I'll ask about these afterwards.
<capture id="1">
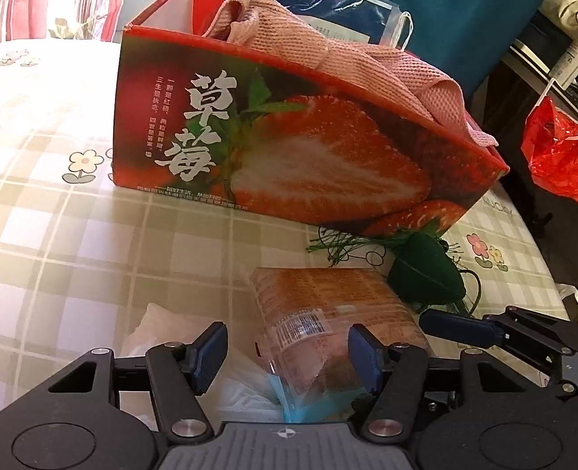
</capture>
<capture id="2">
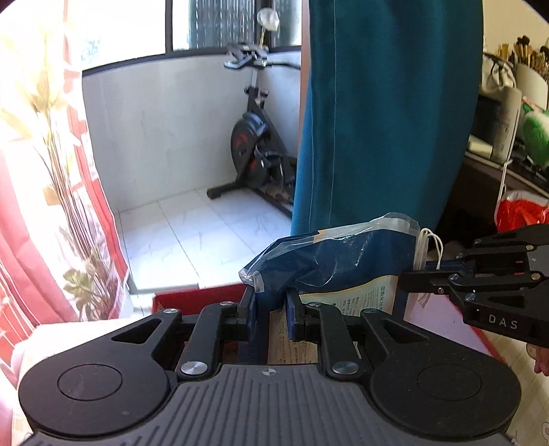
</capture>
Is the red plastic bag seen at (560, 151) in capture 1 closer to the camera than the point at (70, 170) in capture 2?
yep
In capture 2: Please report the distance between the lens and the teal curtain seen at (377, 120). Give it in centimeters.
28.1 cm
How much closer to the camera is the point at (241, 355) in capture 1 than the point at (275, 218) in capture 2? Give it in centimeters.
131.3 cm
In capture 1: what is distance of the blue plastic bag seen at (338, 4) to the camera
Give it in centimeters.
28.2 cm
